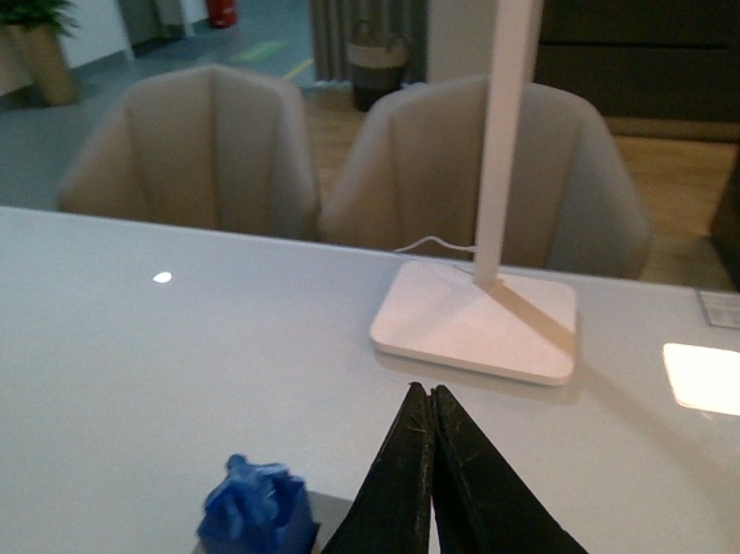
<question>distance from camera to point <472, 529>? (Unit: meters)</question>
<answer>0.068 m</answer>
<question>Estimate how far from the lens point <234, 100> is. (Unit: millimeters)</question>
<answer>917 mm</answer>
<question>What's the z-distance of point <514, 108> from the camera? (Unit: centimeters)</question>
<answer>48.7 cm</answer>
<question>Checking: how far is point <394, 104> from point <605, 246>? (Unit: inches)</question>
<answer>14.9 in</answer>
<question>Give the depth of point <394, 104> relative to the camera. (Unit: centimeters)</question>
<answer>80.8 cm</answer>
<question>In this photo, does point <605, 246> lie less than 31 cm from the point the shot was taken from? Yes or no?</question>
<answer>no</answer>
